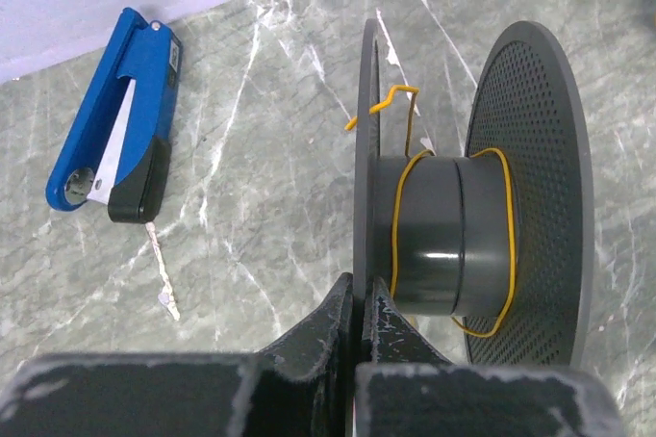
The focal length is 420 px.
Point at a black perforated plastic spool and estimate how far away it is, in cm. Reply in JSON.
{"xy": [525, 115], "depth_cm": 16.4}
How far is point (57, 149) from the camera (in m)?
0.320
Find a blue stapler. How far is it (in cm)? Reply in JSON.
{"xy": [112, 164], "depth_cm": 29.4}
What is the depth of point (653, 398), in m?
0.306
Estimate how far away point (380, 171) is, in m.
0.178
